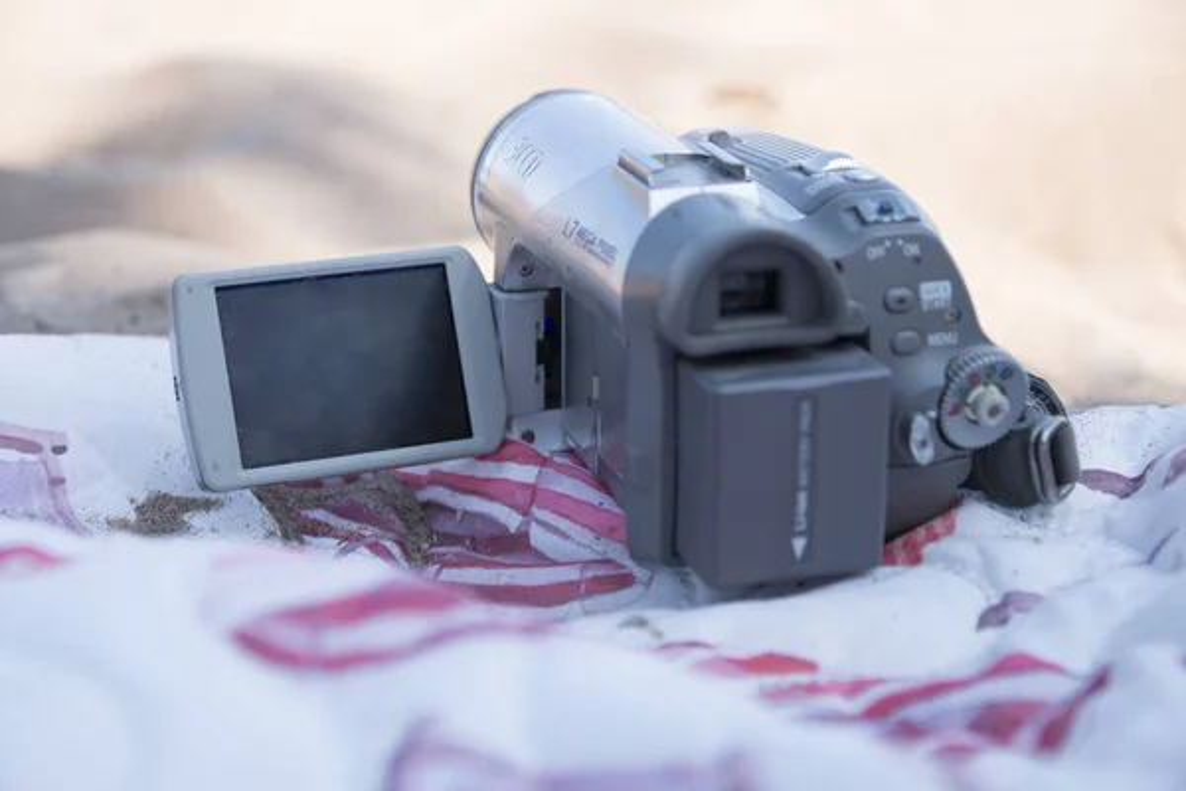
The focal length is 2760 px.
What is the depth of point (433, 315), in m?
0.581
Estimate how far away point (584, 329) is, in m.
0.578
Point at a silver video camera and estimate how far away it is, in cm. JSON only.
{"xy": [647, 352], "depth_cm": 49.4}
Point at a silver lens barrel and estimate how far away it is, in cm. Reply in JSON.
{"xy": [552, 155], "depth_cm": 57.5}
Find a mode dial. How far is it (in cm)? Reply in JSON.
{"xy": [981, 398], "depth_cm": 51.4}
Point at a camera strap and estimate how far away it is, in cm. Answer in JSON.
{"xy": [1030, 455], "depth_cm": 53.0}
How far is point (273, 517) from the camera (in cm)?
57.5
